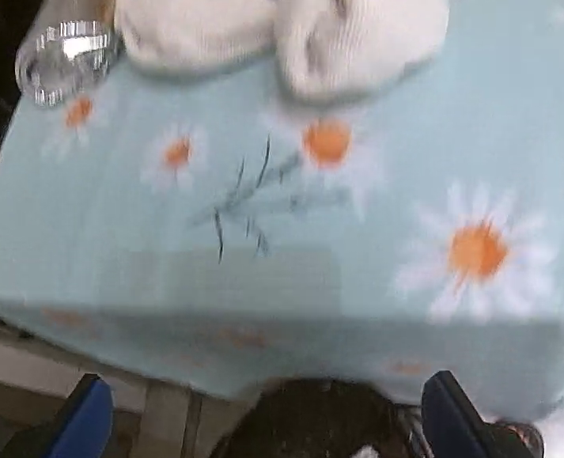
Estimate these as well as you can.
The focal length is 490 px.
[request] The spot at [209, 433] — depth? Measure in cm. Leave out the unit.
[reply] 105.1
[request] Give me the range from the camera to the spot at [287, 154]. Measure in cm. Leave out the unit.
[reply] 20.1
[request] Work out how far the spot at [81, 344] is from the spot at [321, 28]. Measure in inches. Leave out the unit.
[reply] 11.5
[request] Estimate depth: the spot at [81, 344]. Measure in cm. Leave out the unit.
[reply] 34.2
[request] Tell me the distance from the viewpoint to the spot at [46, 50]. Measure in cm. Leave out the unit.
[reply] 25.0
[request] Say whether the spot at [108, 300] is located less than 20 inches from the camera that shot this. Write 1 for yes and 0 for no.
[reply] 1
